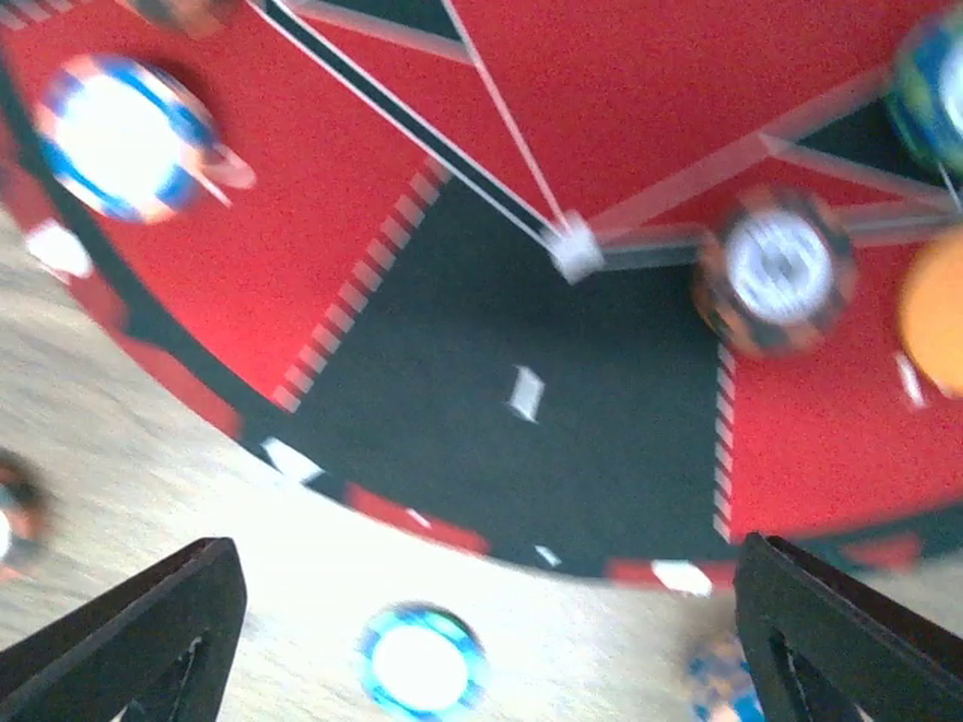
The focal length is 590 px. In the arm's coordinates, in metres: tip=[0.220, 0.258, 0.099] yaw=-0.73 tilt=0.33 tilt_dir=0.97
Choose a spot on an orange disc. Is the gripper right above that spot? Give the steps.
Orange disc: pixel (930, 307)
Going straight down, the gripper lands at: (499, 443)
Offset right in the image ~ 0.122 m
Offset up in the image ~ 0.042 m
Image right, in the arm's axes = (cos(yaw), sin(yaw)) = (cos(-0.73), sin(-0.73)) = (0.745, -0.667)
Image up, in the arm's axes = (-sin(yaw), cos(yaw)) = (0.667, 0.745)
Move = offset right * image right + offset up * image up = 0.122 * (0.745, -0.667) + 0.042 * (0.667, 0.745) = (0.119, -0.050) m
New position = tip + move = (0.220, 0.258) + (0.119, -0.050) = (0.339, 0.208) m
Distance to move = sqrt(0.119**2 + (-0.050)**2) = 0.129 m
Lined up (within 0.02 m)? 0.129 >= 0.02, so no
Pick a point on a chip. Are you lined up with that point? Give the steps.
Chip: pixel (423, 658)
Going straight down, the gripper lands at: (499, 443)
Offset right in the image ~ -0.024 m
Offset up in the image ~ -0.072 m
Image right, in the arm's axes = (cos(yaw), sin(yaw)) = (cos(-0.73), sin(-0.73)) = (0.745, -0.667)
Image up, in the arm's axes = (-sin(yaw), cos(yaw)) = (0.667, 0.745)
Move = offset right * image right + offset up * image up = -0.024 * (0.745, -0.667) + (-0.072) * (0.667, 0.745) = (-0.066, -0.038) m
New position = tip + move = (0.220, 0.258) + (-0.066, -0.038) = (0.154, 0.220) m
Distance to move = sqrt((-0.066)**2 + (-0.038)**2) = 0.076 m
Lined up (within 0.02 m)? 0.076 >= 0.02, so no
